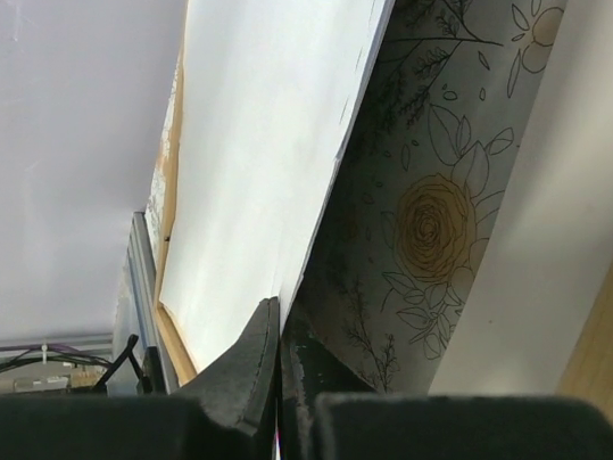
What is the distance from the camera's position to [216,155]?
371 mm

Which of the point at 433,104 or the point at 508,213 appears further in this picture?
the point at 433,104

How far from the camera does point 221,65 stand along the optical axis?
36.5cm

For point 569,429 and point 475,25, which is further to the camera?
point 475,25

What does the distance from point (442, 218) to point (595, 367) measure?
0.067 m

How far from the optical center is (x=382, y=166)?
0.204 metres

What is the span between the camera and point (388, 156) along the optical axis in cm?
20.1

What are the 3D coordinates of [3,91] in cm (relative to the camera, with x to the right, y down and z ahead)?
(-31.9, -14.6, 50.5)

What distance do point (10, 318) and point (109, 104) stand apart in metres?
0.406

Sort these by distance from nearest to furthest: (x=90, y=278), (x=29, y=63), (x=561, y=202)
(x=561, y=202) < (x=29, y=63) < (x=90, y=278)

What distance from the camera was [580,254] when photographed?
13.1cm

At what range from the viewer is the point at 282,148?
11.07 inches

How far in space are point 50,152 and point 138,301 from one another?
8.34 inches

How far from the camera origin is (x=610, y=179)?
12.5 cm

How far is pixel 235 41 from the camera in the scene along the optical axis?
343 millimetres

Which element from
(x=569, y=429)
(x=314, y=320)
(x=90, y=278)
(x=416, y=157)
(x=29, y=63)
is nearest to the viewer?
(x=569, y=429)

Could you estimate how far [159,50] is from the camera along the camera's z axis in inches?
21.05

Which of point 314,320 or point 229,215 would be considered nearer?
point 314,320

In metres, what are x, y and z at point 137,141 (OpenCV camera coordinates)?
(-0.210, -0.109, 0.603)

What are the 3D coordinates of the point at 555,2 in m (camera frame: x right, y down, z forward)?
(0.068, -0.062, 0.140)

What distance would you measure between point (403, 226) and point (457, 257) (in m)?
0.030

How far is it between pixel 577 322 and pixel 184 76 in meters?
0.399

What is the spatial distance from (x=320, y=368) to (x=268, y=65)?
24.4cm
